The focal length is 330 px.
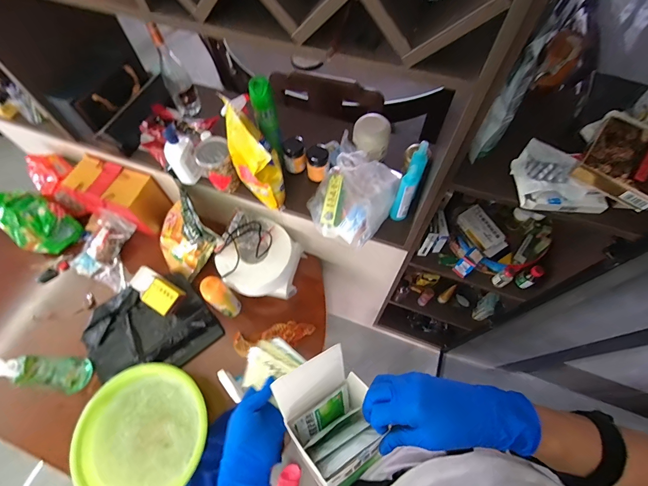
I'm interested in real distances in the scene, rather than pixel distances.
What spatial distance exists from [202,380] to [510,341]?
1034 mm

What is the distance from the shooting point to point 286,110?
3.904ft

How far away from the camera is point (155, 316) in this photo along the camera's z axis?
3.495 feet

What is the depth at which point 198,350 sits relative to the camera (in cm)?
101.1

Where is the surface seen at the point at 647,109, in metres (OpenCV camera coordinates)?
(0.574, -0.237, 0.588)

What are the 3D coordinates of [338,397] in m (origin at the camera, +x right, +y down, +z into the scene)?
(0.017, 0.183, 0.391)

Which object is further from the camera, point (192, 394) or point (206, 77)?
point (206, 77)

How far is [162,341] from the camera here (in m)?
1.02

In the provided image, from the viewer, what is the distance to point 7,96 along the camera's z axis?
3.418 feet

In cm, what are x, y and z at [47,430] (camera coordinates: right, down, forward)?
(-81.5, 55.2, 97.5)

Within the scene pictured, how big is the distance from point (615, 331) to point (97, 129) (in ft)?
5.12

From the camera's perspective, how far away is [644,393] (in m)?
1.43

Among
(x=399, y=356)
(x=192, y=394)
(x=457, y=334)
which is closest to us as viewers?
(x=192, y=394)

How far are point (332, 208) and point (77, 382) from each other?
2.896ft

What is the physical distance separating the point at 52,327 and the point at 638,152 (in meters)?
1.59

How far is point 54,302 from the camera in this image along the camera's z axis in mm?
1109

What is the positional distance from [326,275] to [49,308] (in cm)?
94.4

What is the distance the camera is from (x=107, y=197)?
41.25 inches

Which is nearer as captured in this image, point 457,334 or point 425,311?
point 425,311

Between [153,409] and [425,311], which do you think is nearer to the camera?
[153,409]

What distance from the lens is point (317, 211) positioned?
3.041 feet

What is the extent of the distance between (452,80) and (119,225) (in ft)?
3.67

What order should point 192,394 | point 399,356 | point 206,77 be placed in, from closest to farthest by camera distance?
point 192,394, point 399,356, point 206,77
